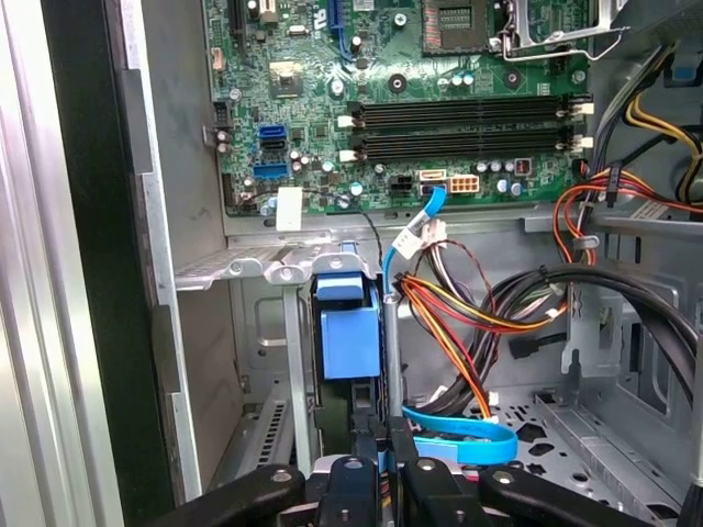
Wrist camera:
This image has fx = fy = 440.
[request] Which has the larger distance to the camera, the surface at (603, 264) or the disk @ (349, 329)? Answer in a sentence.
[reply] It would be the surface at (603, 264).
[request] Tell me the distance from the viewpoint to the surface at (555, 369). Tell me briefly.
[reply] 0.332m or so.
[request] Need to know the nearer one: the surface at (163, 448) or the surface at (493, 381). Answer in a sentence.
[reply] Pretty sure it's the surface at (163, 448).
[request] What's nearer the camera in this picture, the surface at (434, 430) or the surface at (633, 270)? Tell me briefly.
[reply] Looks like the surface at (434, 430).
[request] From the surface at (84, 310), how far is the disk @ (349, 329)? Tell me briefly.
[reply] Approximately 0.091m.
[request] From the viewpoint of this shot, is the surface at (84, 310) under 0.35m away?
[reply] Yep.
